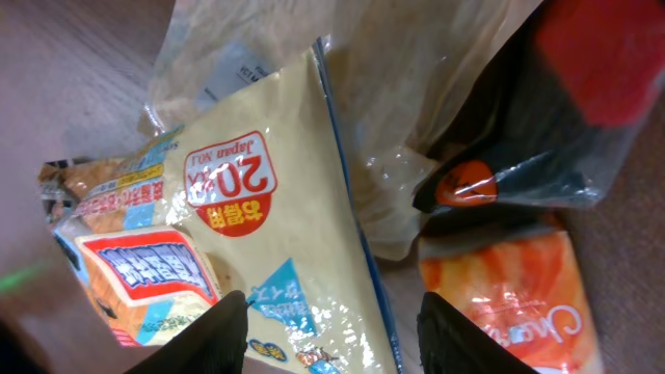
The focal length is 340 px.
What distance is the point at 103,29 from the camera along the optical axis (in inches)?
7.58

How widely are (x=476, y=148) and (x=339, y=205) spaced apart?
5.4 centimetres

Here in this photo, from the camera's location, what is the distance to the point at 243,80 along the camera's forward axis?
13.4 centimetres

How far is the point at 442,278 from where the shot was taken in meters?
0.126

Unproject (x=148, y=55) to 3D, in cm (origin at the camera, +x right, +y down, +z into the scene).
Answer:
(-10.1, -7.2, 18.6)

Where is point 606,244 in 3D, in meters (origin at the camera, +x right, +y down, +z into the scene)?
(0.109, 0.023, 0.131)

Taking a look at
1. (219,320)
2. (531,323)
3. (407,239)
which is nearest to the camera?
(219,320)

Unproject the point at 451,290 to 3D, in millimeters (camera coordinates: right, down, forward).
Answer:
(46, 39, 126)

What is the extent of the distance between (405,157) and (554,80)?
49 mm

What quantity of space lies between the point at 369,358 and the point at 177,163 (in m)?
0.104

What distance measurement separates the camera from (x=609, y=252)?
0.131 meters

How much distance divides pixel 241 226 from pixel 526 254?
0.329ft

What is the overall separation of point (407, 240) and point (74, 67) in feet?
0.740

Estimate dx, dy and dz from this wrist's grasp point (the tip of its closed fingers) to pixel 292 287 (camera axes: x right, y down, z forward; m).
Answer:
(-0.013, 0.002, 0.028)

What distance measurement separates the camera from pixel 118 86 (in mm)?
200

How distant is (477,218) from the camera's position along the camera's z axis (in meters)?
0.135

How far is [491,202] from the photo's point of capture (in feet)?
0.358

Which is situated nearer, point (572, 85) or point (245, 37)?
point (572, 85)

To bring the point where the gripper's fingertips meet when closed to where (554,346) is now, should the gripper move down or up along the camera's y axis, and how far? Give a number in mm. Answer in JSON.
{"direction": "down", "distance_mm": 23}

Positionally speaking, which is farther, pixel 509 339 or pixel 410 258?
pixel 410 258

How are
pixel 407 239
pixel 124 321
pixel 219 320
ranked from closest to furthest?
pixel 219 320
pixel 407 239
pixel 124 321

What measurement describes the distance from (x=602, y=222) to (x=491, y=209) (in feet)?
0.140

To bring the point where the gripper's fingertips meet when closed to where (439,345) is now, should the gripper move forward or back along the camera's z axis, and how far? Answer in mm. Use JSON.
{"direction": "back", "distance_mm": 18}

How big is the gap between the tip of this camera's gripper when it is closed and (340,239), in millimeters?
25

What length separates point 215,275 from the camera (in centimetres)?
13.4

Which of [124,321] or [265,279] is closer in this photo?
[265,279]

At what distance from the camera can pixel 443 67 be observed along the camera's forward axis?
4.55 inches
